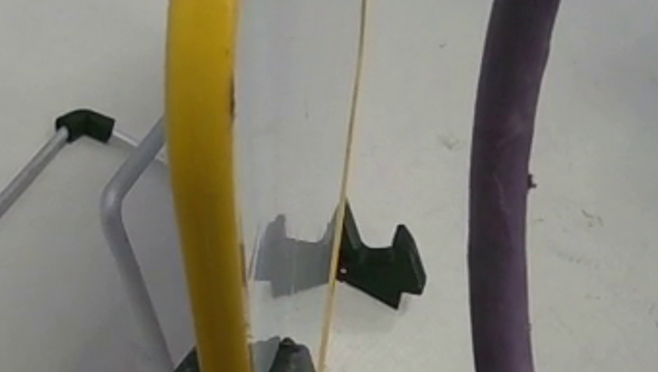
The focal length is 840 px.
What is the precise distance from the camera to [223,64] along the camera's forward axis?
8.4 cm

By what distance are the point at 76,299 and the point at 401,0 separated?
1.178 ft

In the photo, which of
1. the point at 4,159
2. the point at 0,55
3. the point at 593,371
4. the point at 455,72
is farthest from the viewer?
the point at 455,72

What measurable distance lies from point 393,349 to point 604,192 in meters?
0.237

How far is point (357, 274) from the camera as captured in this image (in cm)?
37.4

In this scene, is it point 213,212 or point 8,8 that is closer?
point 213,212

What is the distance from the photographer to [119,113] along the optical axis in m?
0.382

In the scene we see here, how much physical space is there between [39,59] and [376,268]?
180 mm

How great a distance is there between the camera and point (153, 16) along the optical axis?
1.459 feet

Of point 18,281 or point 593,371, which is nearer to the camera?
point 18,281

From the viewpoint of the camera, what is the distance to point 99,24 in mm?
419

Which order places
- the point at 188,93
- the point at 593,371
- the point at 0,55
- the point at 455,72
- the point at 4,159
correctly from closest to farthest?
1. the point at 188,93
2. the point at 4,159
3. the point at 0,55
4. the point at 593,371
5. the point at 455,72

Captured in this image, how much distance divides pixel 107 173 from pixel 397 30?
262 mm

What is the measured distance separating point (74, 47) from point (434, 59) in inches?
9.58

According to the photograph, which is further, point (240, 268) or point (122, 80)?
point (122, 80)

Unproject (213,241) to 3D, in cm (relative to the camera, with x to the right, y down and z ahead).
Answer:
(-1.3, 0.6, 9.2)

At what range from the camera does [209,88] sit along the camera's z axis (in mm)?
84

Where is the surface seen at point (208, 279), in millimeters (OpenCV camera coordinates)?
(-14, 11, 95)

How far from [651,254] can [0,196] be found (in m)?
0.377

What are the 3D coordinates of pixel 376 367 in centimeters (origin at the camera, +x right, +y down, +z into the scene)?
(1.9, 7.6, 34.9)

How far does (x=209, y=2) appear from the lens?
82 mm

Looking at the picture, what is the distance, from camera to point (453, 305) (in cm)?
39.8

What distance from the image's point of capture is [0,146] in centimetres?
33.6
